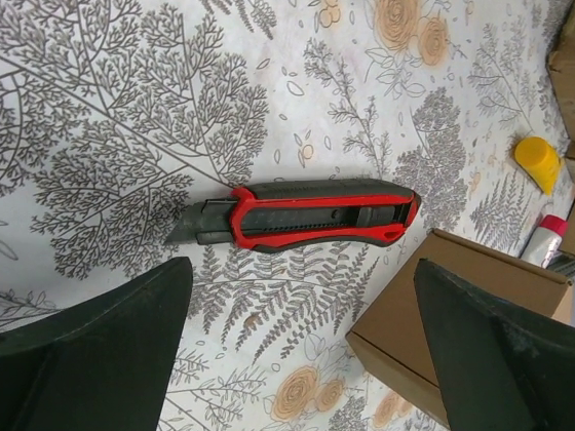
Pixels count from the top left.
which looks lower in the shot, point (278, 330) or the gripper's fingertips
Point (278, 330)
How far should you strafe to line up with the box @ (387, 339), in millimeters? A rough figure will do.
55 to the right
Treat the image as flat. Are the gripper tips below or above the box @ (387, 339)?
Above
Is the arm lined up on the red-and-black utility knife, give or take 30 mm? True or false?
True
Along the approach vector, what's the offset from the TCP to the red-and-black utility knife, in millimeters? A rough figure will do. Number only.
33
